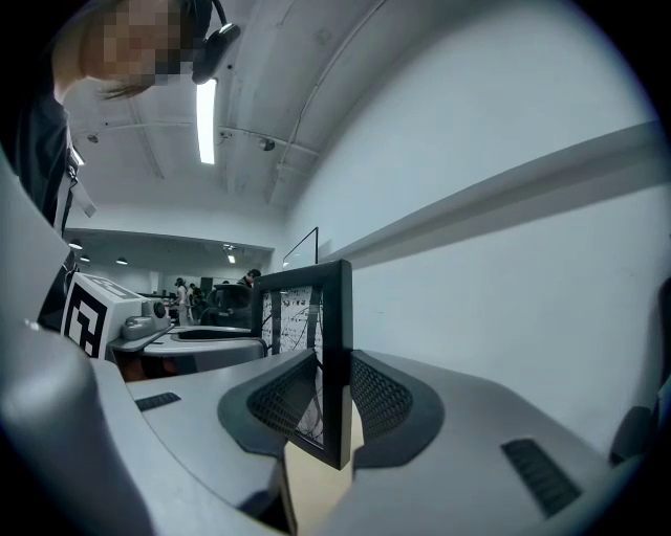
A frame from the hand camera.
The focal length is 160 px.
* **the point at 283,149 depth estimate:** 81.9 inches
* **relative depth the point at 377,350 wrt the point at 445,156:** 19.0 inches
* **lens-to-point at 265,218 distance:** 132.8 inches
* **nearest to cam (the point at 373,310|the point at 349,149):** the point at 373,310
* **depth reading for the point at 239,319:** 31.0 inches
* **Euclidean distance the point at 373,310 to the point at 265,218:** 128.7 inches
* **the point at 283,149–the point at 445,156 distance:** 95.6 inches
